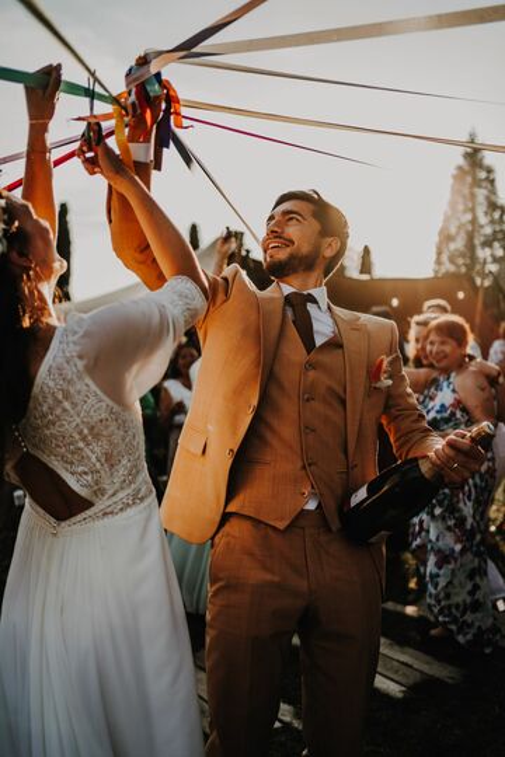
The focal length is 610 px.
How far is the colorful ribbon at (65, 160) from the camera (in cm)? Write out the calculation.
Endpoints: (7, 190), (114, 131)
True span ≈ 44.0 cm
Span in the image = √((114 - 7)² + (190 - 131)²) = 122 px
Distance from the camera = focal length × true span / span in the image = 610 × 44.0 / 122 = 220.0 cm
